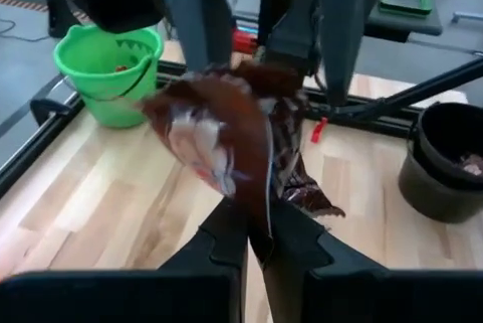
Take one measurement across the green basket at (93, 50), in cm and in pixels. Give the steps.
Real size ≈ 13.4 cm
Edges: (63, 74), (155, 79)
Size in pixels = √((155 - 63)² + (79 - 74)²) = 92 px
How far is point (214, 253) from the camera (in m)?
0.06
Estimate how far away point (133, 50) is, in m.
0.59
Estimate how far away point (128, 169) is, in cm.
51.1
